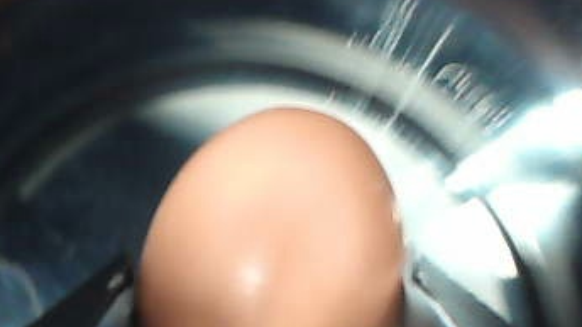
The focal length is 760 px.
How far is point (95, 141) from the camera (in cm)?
19.7
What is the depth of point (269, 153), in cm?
11.6
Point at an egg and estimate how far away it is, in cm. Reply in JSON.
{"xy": [268, 292], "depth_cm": 10.2}
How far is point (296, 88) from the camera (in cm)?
20.1
